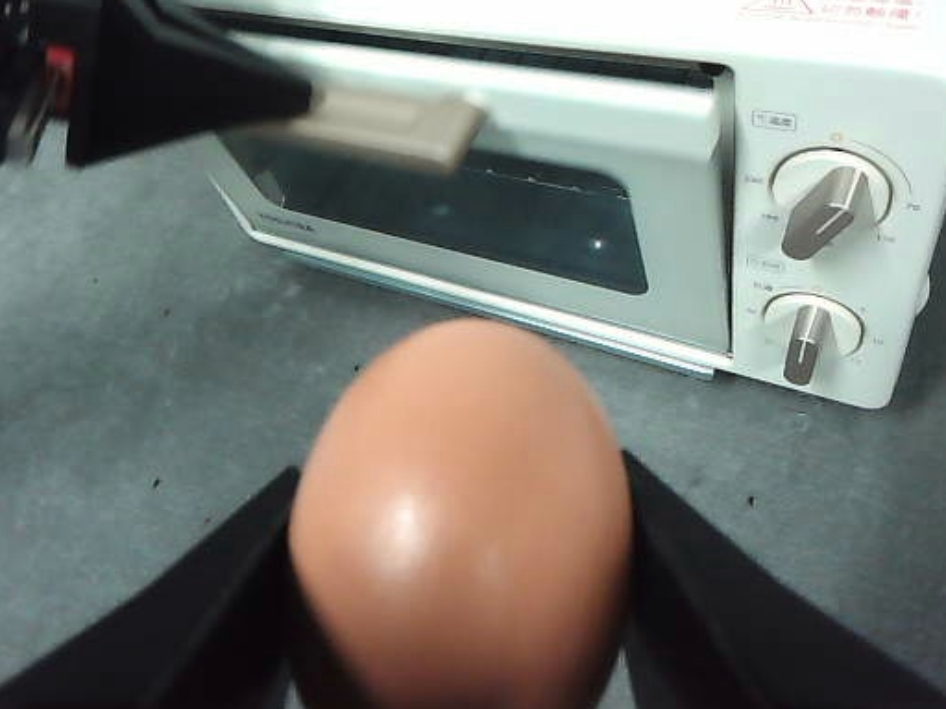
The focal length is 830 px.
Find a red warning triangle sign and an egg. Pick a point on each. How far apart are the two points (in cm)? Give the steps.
Red warning triangle sign: pixel (782, 0), depth ≈ 25.6 cm
Egg: pixel (462, 527), depth ≈ 8.5 cm
Difference across the image ≈ 15.0 cm
Depth difference = 25.6 − 8.5 = 17.1 cm
Straight-line distance = √(difference across the image² + depth difference²) = √(15.0² + 17.1²) = 22.7 cm
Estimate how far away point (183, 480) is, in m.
0.450
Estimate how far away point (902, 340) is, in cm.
30.9
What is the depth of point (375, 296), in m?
0.500
